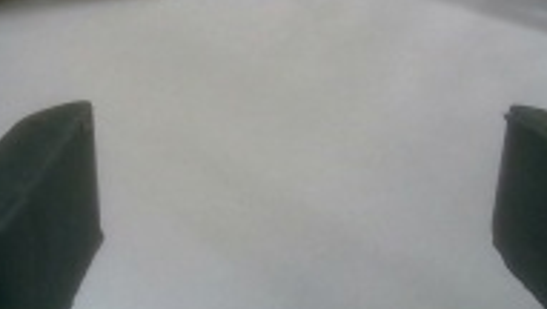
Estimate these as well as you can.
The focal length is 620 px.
[INFO] distance from camera to the surface at (519, 90): 20.7 cm
[INFO] more distant of the surface at (539, 130) / the surface at (210, 298): the surface at (210, 298)
[INFO] farther from viewpoint the surface at (259, 72) vs the surface at (110, 270): the surface at (259, 72)
[INFO] the surface at (121, 267) depth value: 18.9 cm
[INFO] the surface at (210, 298) to the surface at (519, 90) straight line: 12.0 cm
[INFO] the surface at (531, 95) depth (from camera): 20.5 cm
[INFO] Euclidean the surface at (531, 95)–the surface at (259, 72): 9.4 cm
